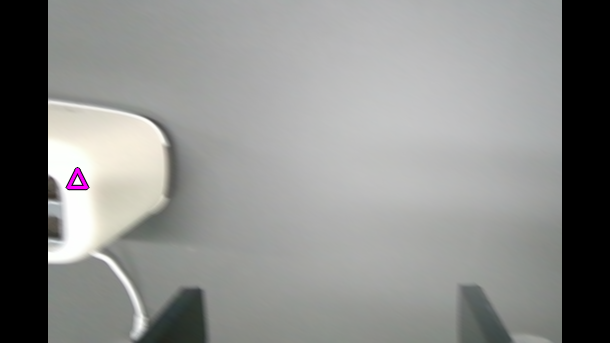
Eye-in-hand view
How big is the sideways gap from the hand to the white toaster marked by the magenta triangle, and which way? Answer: Left: 0.26 meters
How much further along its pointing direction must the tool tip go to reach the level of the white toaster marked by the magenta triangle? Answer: Approximately 0.25 meters
